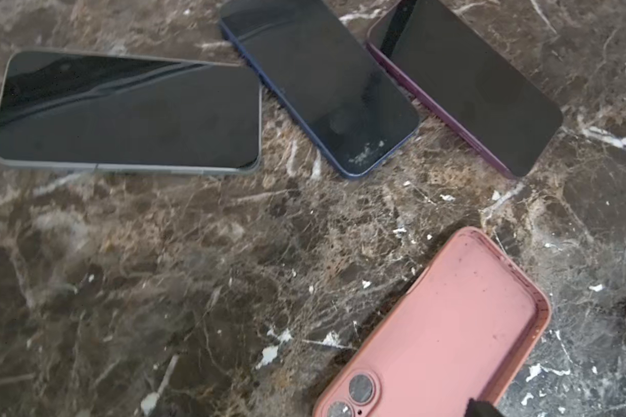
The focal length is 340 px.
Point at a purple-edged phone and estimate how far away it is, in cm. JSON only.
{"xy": [466, 79], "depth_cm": 24.8}
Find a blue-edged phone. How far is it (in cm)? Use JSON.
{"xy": [315, 71], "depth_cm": 23.2}
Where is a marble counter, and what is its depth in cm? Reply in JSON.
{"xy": [103, 268], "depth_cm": 18.9}
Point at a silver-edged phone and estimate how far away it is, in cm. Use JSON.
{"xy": [126, 111], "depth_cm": 20.6}
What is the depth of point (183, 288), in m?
0.192
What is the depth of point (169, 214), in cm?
20.2
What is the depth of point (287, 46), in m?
0.233
